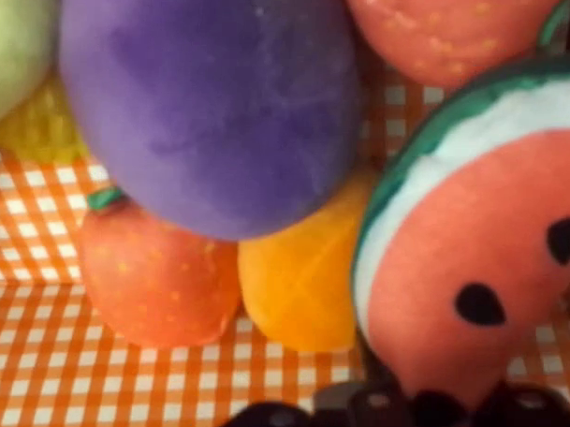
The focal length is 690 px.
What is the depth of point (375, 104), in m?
0.192
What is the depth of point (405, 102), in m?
0.191
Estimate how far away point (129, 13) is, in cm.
12.6
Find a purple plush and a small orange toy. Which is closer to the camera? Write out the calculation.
Purple plush: at (209, 66), depth ~ 12.8 cm
Small orange toy: at (158, 271), depth ~ 19.3 cm
Depths: 12.8 < 19.3
Closer: purple plush
